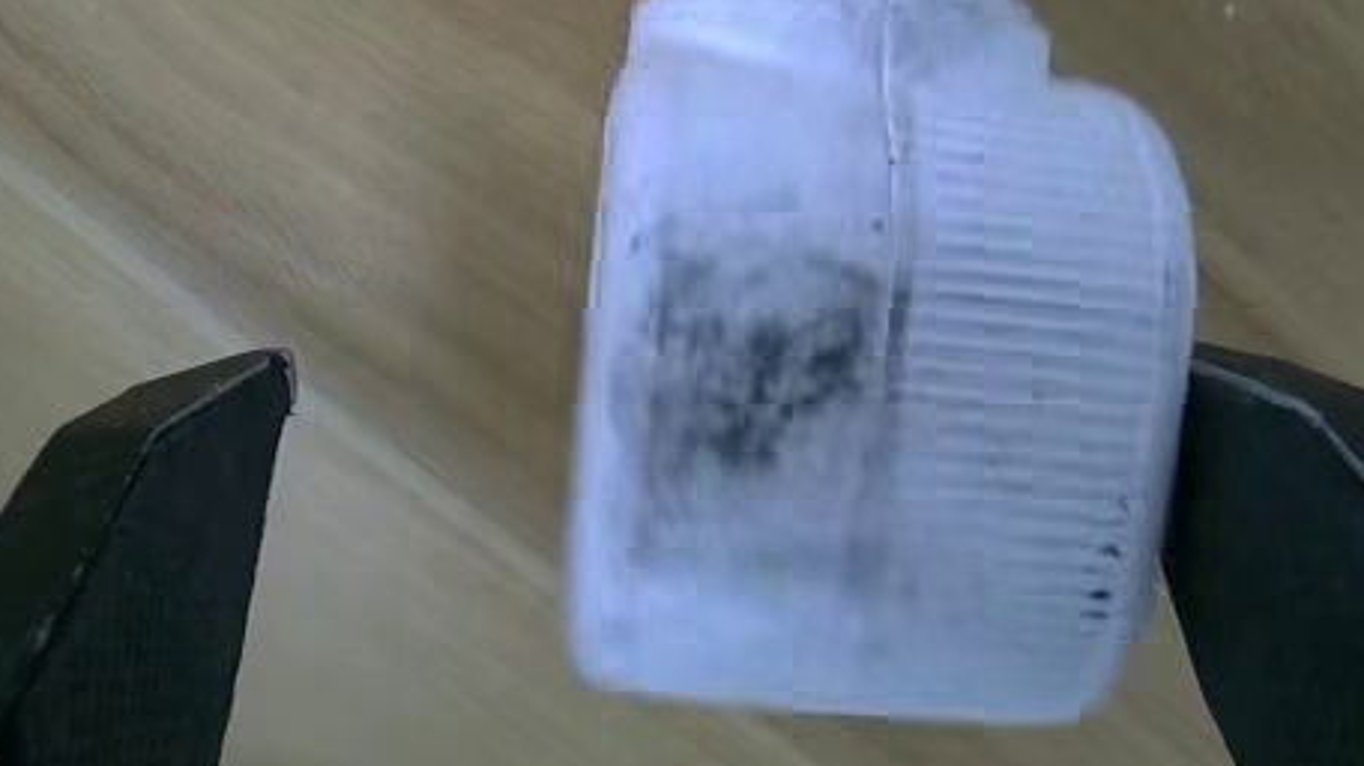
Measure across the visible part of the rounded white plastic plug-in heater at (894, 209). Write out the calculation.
True size: about 4.6 cm
Endpoints: (600, 186), (1191, 233)
Size in the image = sqrt((1191 - 600)^2 + (233 - 186)^2) = 593 px
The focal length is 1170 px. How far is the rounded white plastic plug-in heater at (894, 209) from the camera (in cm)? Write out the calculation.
Distance = focal length * true size / size in the image = 1170 * 4.6 / 593 = 9.1 cm
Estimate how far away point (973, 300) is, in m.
0.087
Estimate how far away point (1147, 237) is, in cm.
8.8
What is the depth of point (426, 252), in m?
0.138
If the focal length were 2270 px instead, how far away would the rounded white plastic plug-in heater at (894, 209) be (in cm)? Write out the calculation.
Distance = focal length * true size / size in the image = 2270 * 4.6 / 593 = 17.6 cm
